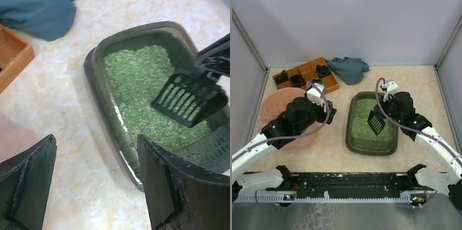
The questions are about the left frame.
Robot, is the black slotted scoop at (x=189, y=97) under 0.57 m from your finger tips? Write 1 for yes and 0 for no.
1
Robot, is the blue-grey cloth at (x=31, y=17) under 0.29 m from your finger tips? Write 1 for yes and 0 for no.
0
